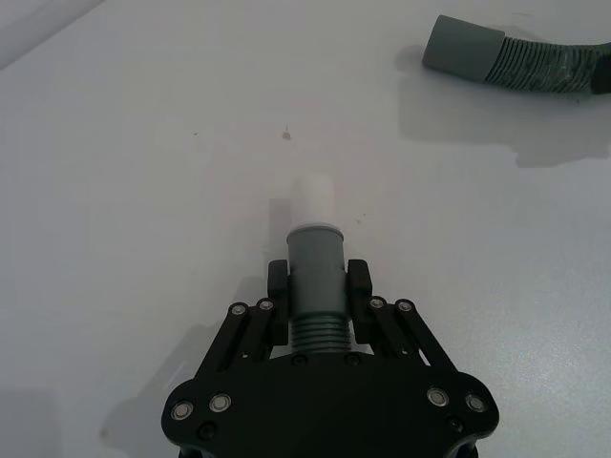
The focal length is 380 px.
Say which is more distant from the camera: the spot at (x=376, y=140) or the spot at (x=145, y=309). spot at (x=376, y=140)
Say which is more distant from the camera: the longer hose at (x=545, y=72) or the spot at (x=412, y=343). longer hose at (x=545, y=72)
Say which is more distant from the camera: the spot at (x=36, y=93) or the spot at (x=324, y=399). spot at (x=36, y=93)
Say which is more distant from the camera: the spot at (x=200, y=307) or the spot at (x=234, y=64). spot at (x=234, y=64)
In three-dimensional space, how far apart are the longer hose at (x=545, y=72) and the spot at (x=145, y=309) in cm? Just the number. 25
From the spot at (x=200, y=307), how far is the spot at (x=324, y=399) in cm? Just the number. 9
